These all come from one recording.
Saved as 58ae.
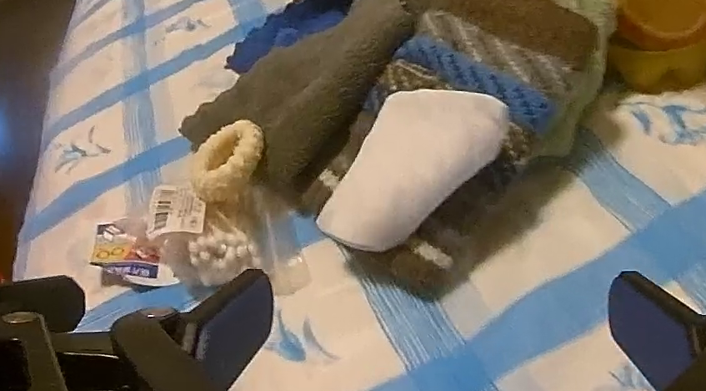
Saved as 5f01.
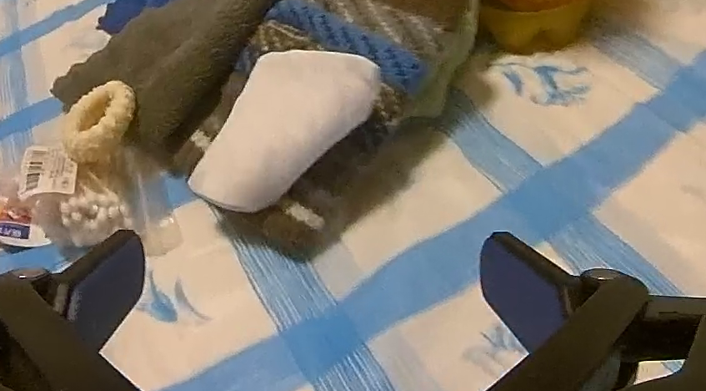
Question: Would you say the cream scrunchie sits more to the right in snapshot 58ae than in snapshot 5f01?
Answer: yes

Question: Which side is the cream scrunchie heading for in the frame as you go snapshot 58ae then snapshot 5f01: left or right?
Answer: left

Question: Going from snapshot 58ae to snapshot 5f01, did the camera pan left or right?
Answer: right

